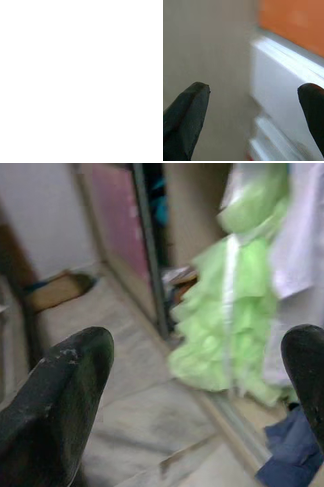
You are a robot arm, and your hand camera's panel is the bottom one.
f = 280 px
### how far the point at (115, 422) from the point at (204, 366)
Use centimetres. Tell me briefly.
The distance from the point at (115, 422) to the point at (204, 366) is 40 cm.

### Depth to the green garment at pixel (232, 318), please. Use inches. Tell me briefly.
Measured from the camera, the green garment at pixel (232, 318) is 27 in away.

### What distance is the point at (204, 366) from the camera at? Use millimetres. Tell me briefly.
From the lens, the point at (204, 366) is about 773 mm away.

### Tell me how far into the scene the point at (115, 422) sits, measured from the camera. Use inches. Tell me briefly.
The distance between the lens and the point at (115, 422) is 38 in.

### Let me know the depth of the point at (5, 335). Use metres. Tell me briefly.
In this image, the depth of the point at (5, 335) is roughly 0.82 m.

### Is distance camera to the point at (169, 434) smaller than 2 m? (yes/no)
Yes

